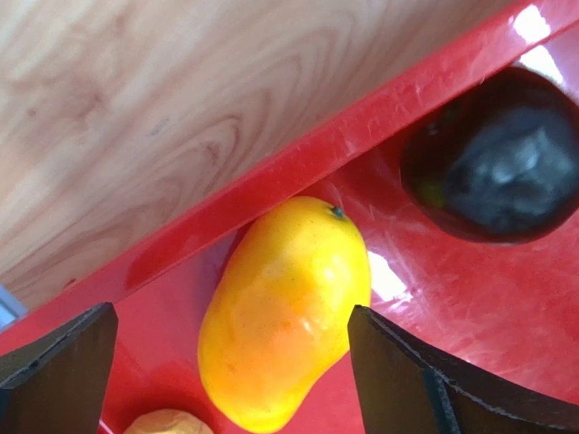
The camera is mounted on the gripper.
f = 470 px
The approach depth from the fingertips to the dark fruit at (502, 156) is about 0.045 meters.
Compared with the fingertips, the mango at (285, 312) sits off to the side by 0.020 meters right.
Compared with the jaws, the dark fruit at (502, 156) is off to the right.
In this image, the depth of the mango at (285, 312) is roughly 0.187 meters.
